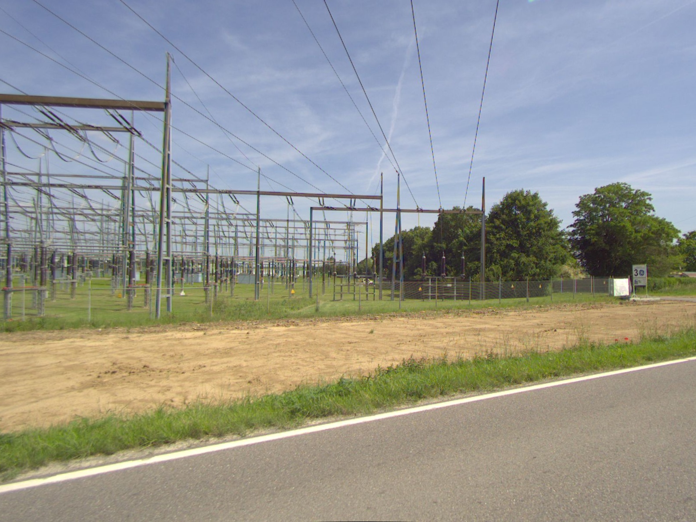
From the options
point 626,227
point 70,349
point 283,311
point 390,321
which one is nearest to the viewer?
point 70,349

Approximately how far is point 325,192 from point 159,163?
114 feet

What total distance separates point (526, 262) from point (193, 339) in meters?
43.9

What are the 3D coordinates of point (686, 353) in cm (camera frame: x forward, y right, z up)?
(777, 637, -166)

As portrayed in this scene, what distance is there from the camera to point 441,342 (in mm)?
12073

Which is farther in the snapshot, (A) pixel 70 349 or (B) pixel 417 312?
(B) pixel 417 312

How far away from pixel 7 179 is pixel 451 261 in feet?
198

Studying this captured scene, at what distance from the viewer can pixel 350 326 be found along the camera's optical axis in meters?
16.7

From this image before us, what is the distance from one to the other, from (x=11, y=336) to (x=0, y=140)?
208 ft

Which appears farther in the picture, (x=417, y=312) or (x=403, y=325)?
(x=417, y=312)

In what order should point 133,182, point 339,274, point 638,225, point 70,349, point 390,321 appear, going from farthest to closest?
point 133,182 > point 638,225 > point 339,274 > point 390,321 > point 70,349

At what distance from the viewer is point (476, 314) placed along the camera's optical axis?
21638 millimetres

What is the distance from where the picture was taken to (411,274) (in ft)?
247

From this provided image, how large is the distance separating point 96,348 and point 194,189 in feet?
179

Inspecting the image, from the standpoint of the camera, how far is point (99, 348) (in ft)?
40.1

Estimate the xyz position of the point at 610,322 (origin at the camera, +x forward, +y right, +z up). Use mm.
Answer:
(16917, 10680, -2387)

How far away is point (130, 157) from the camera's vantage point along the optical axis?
63.1 m

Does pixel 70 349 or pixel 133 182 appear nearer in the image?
pixel 70 349

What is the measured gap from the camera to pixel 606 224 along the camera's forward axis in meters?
52.3

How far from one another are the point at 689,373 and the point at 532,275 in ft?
149

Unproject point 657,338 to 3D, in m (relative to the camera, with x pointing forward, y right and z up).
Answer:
(9.28, 6.95, -1.67)

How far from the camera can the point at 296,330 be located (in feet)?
51.8

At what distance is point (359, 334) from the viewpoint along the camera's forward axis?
554 inches
